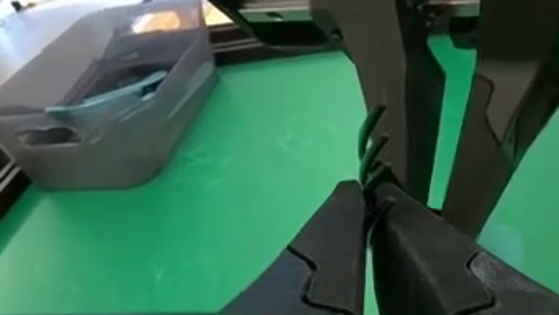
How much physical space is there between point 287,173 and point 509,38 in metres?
0.27

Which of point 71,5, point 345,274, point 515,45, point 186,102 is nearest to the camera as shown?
point 345,274

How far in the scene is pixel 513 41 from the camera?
0.14m

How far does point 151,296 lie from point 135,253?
0.148 feet

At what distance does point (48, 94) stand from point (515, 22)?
17.57 inches

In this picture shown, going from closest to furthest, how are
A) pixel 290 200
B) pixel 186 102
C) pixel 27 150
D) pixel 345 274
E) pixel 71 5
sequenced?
1. pixel 345 274
2. pixel 290 200
3. pixel 27 150
4. pixel 186 102
5. pixel 71 5

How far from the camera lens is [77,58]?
0.54m

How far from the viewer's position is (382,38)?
152mm

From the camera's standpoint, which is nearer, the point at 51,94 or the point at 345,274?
the point at 345,274

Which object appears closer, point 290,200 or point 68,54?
point 290,200

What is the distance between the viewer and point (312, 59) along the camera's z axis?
0.53m

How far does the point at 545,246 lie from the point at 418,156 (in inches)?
6.95

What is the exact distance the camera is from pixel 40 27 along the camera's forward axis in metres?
3.60

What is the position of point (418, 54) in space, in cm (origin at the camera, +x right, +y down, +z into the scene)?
(4.3, -3.2, 16.1)

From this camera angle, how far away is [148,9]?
564mm

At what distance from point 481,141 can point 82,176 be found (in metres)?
0.37

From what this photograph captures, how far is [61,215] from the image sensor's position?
43.4 cm

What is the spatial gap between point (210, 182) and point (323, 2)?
0.27m

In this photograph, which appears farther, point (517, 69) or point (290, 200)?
point (290, 200)

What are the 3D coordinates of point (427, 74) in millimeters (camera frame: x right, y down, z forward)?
(47, -27, 166)

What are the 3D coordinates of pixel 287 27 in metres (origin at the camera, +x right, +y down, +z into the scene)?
(0.004, -0.052, 0.208)

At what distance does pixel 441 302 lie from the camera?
0.06 metres

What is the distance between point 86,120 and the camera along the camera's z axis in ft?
1.32
